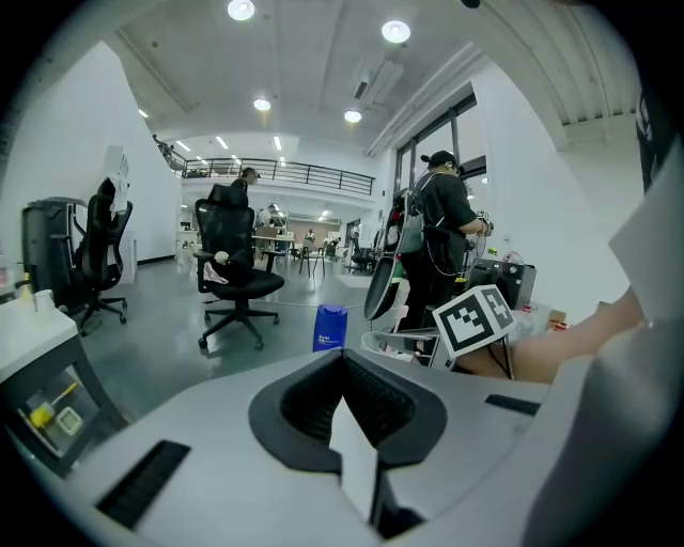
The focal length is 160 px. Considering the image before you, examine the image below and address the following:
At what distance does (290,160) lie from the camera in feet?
18.468

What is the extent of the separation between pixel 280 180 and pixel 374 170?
3.751m

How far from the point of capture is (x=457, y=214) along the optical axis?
0.740m

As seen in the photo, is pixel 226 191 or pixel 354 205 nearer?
pixel 226 191

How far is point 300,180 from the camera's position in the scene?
5.649 metres

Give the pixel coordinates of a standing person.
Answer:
[440,231]

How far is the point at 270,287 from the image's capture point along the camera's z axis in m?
1.090

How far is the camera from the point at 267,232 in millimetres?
1799

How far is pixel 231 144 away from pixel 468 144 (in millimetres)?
8078

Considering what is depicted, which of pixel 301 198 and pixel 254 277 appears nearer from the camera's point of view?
pixel 254 277

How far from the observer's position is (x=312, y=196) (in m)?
5.636

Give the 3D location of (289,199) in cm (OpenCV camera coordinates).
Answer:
(-197.1, -273.5, 582.0)

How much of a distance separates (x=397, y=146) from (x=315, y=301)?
592.1 centimetres

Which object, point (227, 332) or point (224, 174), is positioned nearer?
point (227, 332)

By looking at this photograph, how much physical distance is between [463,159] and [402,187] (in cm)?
240.2

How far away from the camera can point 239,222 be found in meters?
1.249

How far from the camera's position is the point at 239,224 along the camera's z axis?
124.8 cm

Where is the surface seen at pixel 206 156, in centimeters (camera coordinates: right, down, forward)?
(-566.7, -483.4, 485.8)
